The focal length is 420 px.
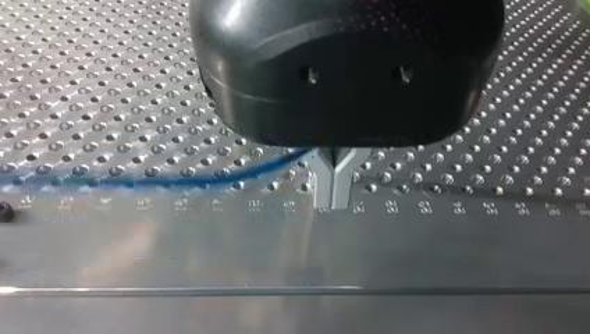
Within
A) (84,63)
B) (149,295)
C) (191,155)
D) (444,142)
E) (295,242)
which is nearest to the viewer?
(149,295)

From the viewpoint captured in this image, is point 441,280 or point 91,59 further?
point 91,59

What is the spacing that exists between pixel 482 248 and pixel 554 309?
1.71 inches

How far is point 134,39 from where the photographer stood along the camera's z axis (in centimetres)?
35.7

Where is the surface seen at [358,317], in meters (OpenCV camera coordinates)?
(0.027, 0.063, 0.195)

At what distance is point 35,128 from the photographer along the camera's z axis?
0.267 m

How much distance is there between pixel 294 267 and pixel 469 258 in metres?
0.094

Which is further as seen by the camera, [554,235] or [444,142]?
[444,142]

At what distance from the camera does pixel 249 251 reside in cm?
21.5

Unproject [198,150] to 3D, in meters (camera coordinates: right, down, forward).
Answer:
(-0.064, -0.018, 0.265)

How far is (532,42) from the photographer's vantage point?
41.9cm

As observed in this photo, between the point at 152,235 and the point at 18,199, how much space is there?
3.02 inches

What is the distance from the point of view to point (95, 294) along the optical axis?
19.1 centimetres

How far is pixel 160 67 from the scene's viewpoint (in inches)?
12.91

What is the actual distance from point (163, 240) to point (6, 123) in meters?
0.146

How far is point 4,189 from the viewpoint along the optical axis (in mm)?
229

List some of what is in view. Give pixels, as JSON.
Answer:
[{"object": "blue cable", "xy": [174, 183]}]

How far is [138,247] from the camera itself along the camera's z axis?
0.692ft
